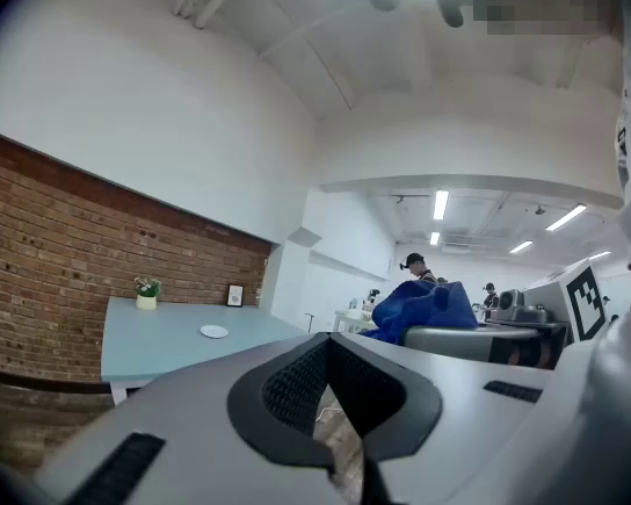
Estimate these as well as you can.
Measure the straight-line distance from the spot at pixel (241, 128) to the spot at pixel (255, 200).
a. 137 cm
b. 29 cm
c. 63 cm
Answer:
c
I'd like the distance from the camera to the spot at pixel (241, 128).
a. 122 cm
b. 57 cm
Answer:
a
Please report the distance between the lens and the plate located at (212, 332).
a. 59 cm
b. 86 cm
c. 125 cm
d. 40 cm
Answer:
b
